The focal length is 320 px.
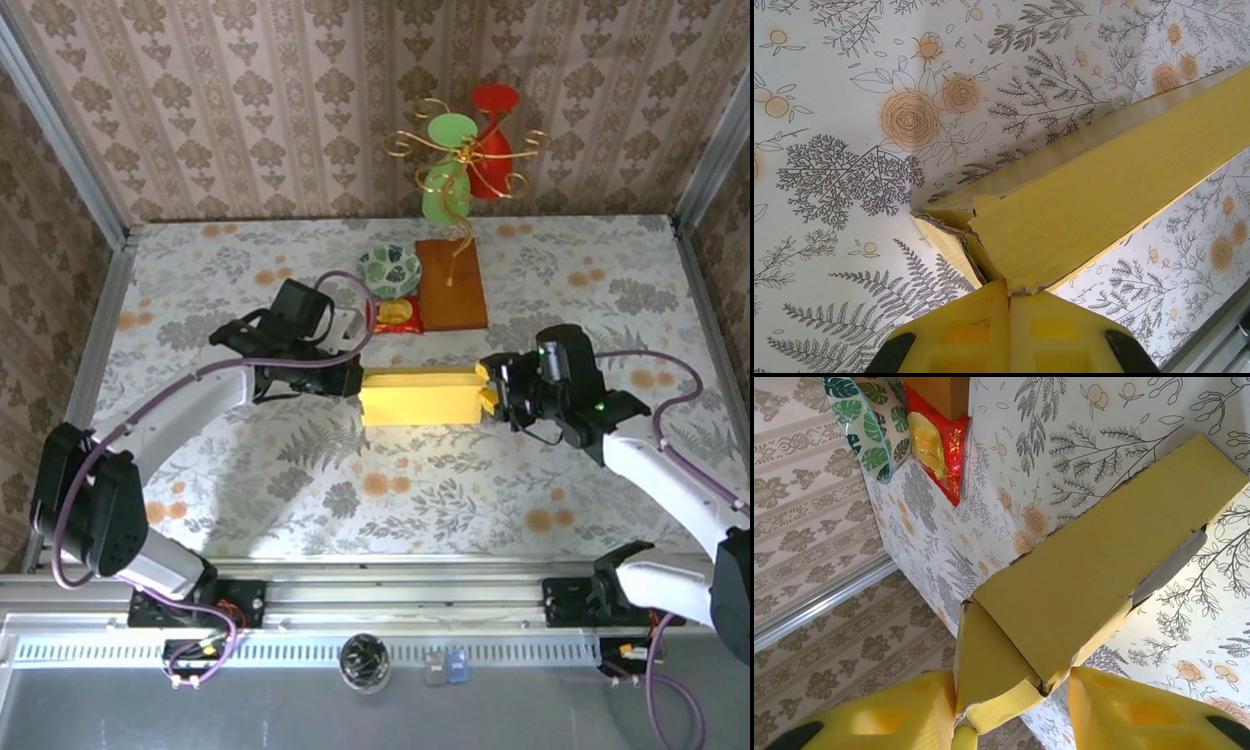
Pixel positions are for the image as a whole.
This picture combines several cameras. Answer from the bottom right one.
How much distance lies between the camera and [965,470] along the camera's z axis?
0.318m

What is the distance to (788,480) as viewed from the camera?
1.792 feet

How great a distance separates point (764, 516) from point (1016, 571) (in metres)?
0.634

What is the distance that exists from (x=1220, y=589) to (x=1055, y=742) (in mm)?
527

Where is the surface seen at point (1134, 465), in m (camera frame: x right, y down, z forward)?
(0.073, -0.054, 0.176)

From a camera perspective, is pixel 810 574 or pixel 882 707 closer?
pixel 882 707

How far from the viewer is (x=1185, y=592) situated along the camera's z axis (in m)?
0.195

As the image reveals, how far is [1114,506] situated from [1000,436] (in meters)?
0.162

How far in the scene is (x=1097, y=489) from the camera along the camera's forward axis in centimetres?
20.5

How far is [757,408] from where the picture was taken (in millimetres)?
442

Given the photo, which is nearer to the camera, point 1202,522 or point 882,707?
point 882,707

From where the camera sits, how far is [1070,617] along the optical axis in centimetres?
9.3

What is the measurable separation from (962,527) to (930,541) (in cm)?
13.9

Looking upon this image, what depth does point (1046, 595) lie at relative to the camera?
96mm

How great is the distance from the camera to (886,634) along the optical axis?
2.712 ft

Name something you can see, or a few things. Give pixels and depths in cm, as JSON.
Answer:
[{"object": "bowl", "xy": [857, 411], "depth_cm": 36.3}, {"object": "packet", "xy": [936, 445], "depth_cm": 30.4}, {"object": "paper box", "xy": [1089, 552], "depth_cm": 10.3}]

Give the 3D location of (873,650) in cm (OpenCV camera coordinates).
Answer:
(-31.7, 21.4, 80.4)

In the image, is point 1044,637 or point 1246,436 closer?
point 1044,637
